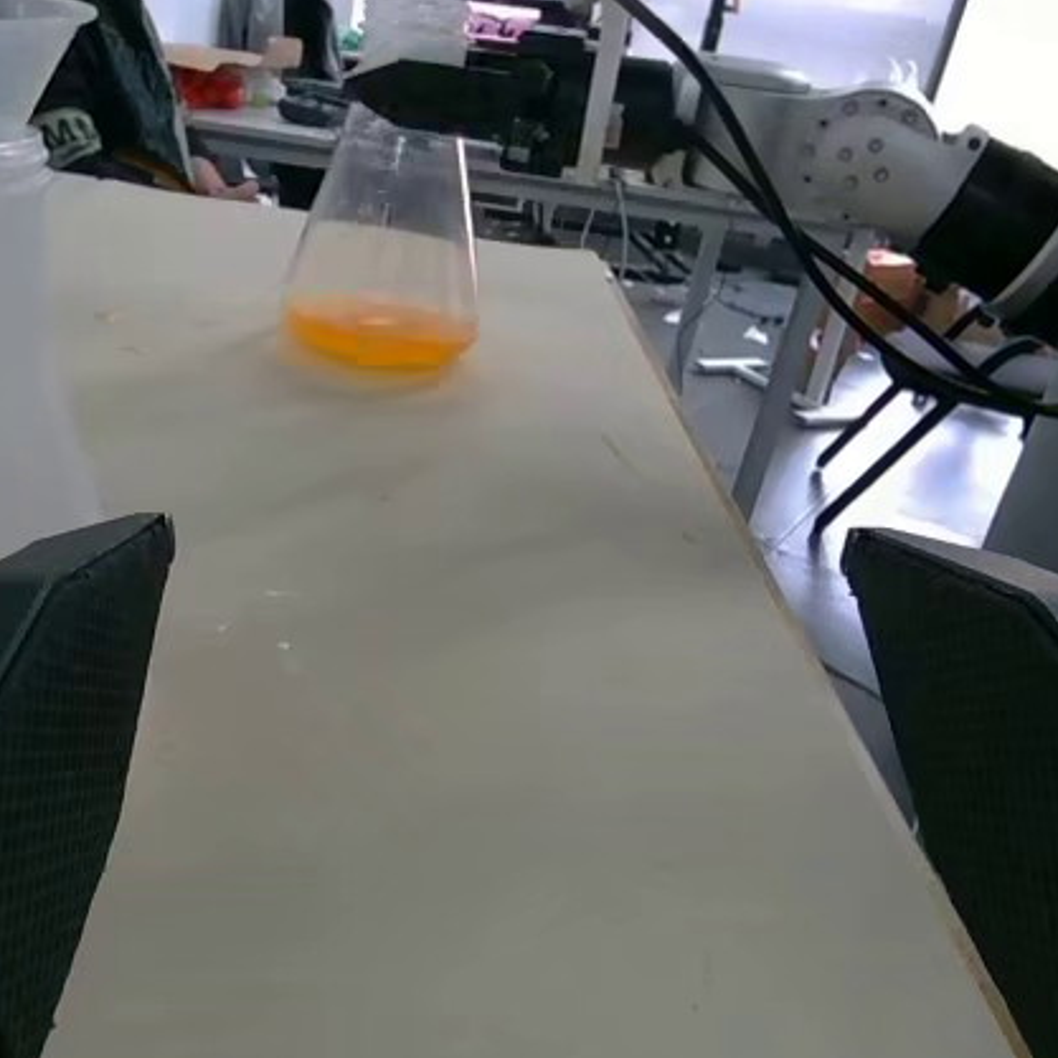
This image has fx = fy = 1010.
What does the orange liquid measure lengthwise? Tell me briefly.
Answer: About 8.4 centimeters, I think.
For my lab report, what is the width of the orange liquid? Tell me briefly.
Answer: 3.2 centimeters
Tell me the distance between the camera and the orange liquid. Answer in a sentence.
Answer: It's roughly 45.7 centimeters from the lens.
